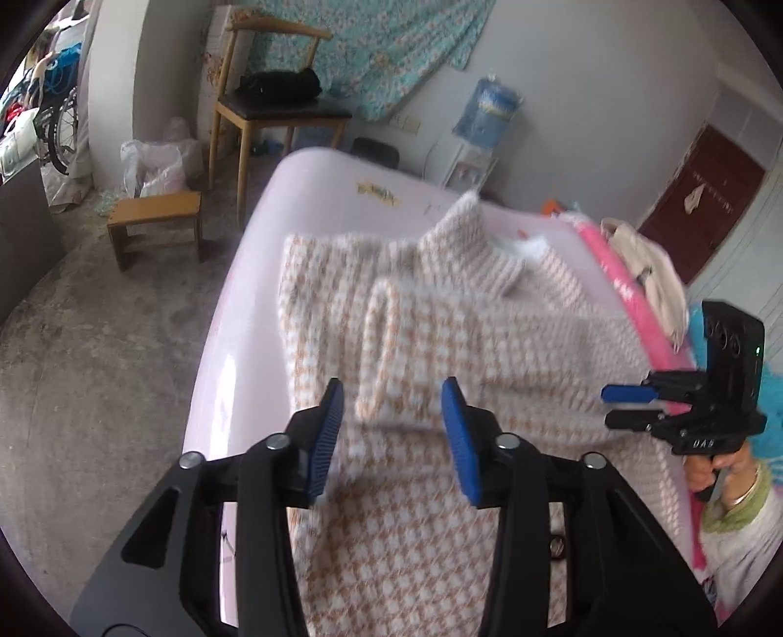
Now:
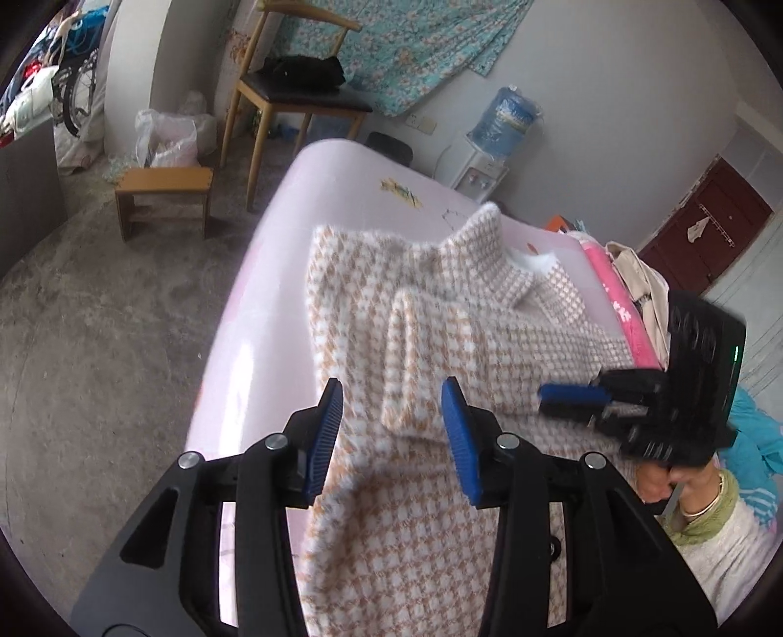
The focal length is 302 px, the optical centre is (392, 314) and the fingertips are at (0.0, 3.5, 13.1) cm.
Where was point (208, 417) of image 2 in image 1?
[199, 427]
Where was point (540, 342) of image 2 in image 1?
[534, 329]
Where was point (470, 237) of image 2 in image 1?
[449, 229]
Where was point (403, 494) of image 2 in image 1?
[389, 499]
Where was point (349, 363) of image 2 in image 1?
[320, 370]
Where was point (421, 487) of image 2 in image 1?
[408, 492]
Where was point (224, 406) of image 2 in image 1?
[212, 416]
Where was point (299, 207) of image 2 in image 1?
[274, 219]
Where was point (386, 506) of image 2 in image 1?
[371, 513]
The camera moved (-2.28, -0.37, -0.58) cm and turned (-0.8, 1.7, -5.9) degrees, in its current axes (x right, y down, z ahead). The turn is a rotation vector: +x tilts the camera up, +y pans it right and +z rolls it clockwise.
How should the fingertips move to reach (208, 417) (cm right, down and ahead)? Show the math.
Same point in image 1: (199, 427)
Lens distortion: too large to triangulate
Estimated depth ≈ 15.2 cm
Right of the camera ≈ -11.3 cm
Down from the camera ≈ 6.3 cm
Offset = (right, down, depth) - fingertips = (-11.3, 6.3, 15.2) - (0.0, 3.5, 13.1) = (-11.3, 2.8, 2.1) cm
Would the fingertips close on that exact spot? no
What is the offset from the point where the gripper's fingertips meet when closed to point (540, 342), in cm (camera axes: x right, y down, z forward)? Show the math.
Same point in image 1: (534, 329)
Lens distortion: too large to triangulate
Estimated depth ≈ 25.1 cm
Right of the camera ≈ 13.5 cm
Down from the camera ≈ 2.5 cm
Offset = (right, down, depth) - fingertips = (13.5, 2.5, 25.1) - (0.0, 3.5, 13.1) = (13.5, -1.0, 12.0) cm
Would the fingertips close on that exact spot? no
